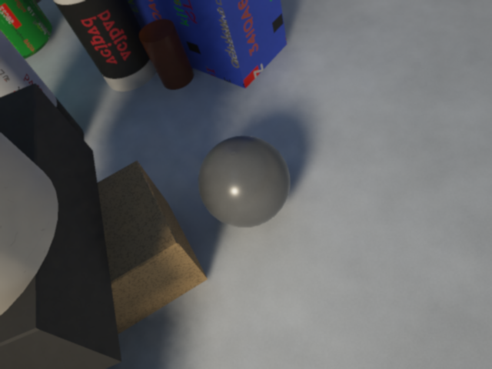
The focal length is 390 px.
Which is closest to the camera between the cylinder @ (167,54) and the ball @ (244,181)?
The ball.
Is the spot at (209,62) more remote from the camera than the spot at (236,212)? Write 1 for yes and 0 for no.
1
Does the spot at (411,16) or the spot at (396,217) sit farther from the camera?
The spot at (411,16).
which is nearer, the spot at (422,169) or the spot at (144,33)
The spot at (422,169).
